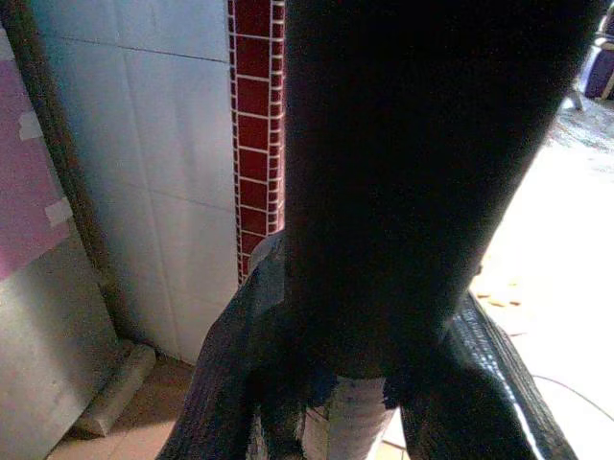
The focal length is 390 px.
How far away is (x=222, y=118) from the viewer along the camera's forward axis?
529mm

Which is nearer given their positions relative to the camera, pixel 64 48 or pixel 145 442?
pixel 64 48

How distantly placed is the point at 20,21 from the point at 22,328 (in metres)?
0.452

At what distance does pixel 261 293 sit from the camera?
6.8 cm

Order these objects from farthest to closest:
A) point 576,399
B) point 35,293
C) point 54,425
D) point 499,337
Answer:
point 576,399
point 54,425
point 35,293
point 499,337

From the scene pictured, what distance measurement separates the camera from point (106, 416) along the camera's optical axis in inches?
32.21

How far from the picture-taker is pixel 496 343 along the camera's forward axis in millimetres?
62

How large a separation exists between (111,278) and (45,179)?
1.110 ft

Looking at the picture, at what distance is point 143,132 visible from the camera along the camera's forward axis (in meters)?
0.599

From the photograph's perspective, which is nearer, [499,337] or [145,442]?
[499,337]

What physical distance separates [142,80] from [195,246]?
292 mm

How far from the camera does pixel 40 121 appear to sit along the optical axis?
642 mm

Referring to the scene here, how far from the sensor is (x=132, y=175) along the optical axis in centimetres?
66.5

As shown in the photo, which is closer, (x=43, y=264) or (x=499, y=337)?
(x=499, y=337)

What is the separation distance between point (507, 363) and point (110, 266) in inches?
35.79

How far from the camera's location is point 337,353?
0.062 meters

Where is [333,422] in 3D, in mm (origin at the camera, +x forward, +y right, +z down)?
(77, 5, 39)

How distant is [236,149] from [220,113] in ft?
0.169

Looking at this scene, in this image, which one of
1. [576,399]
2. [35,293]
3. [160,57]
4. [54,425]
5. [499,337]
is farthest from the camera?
[576,399]

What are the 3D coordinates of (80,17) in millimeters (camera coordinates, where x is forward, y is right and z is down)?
(524, -303, -275)

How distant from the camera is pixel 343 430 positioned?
7.9cm

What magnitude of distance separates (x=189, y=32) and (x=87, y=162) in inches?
13.51

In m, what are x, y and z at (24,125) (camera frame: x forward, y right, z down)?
(0.533, -0.384, -0.134)
